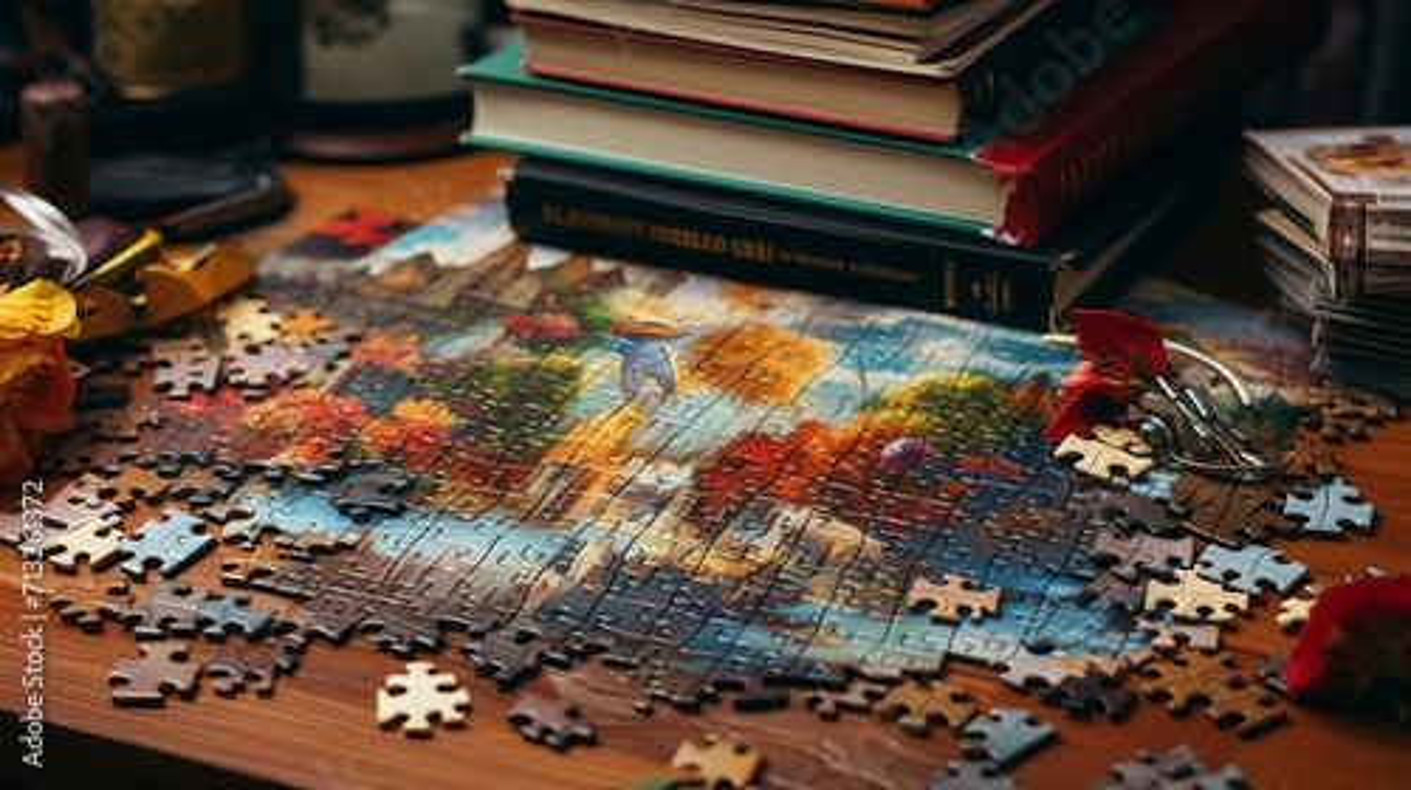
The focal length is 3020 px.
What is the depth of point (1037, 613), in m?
0.933
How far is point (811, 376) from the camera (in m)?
1.071
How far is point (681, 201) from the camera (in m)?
1.146
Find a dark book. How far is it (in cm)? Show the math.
Location: (862, 241)
Edge pixels: (512, 224), (1178, 229)
Span in the image = √((1178 - 512)² + (229 - 224)²) = 666 px
Physical span ≈ 25.0 cm
Depth = focal length · physical span / span in the image = 3020 · 25.0 / 666 = 113.4 cm
